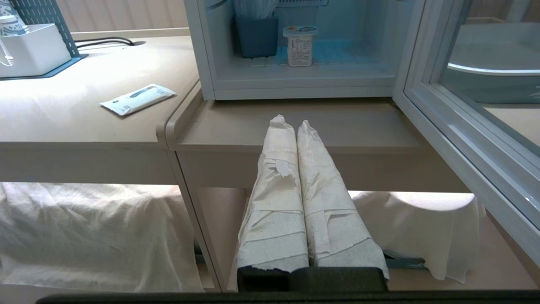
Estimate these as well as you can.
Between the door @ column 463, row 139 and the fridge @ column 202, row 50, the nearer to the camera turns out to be the door.
